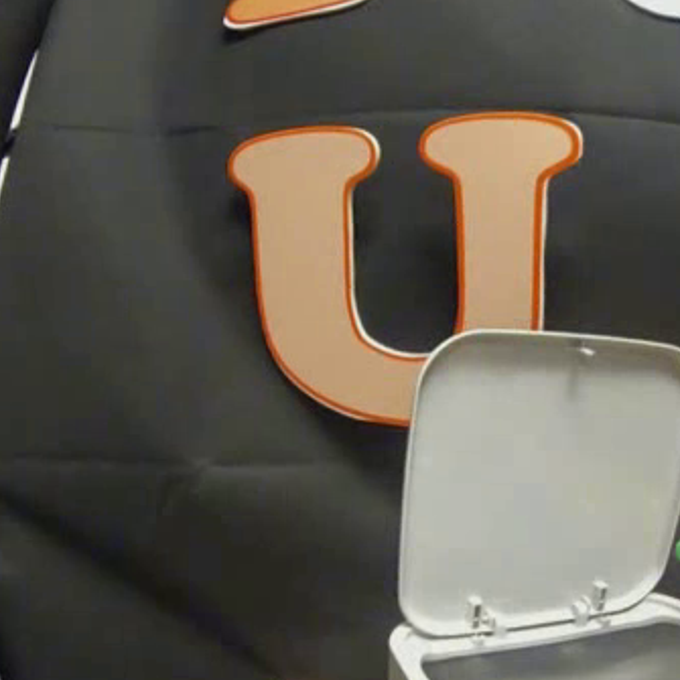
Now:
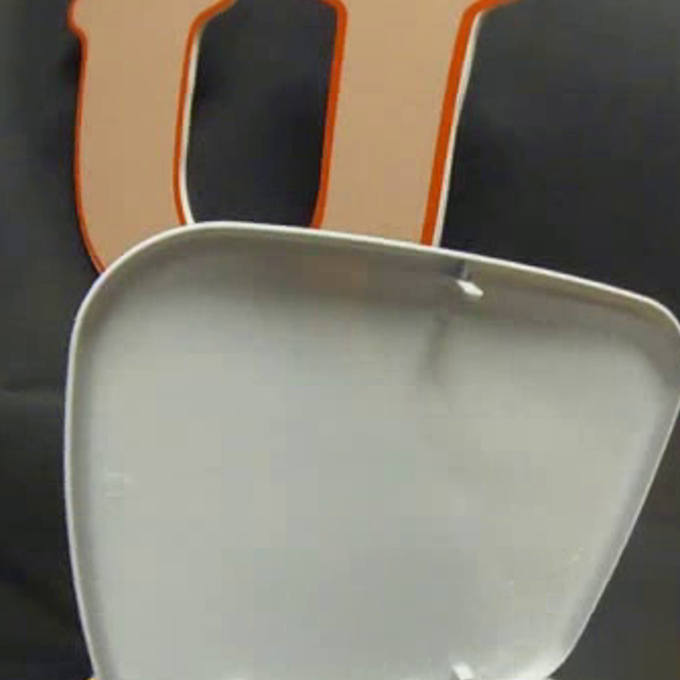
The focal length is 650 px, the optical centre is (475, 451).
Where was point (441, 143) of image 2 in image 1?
[536, 267]
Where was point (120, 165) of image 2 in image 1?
[298, 294]
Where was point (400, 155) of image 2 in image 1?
[512, 278]
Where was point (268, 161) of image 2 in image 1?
[416, 283]
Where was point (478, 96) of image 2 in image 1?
[552, 234]
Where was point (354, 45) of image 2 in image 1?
[469, 206]
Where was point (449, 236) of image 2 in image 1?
[548, 322]
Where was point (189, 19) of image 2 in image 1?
[340, 183]
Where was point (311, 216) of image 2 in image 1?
[456, 319]
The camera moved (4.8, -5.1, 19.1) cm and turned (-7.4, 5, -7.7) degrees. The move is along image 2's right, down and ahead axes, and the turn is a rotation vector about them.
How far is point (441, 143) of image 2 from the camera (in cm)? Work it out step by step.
In image 1: (536, 267)
Lens distortion: too large to triangulate
Estimated depth ≈ 30.8 cm
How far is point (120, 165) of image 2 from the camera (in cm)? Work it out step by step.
In image 1: (298, 294)
Lens distortion: too large to triangulate
Estimated depth ≈ 33.5 cm
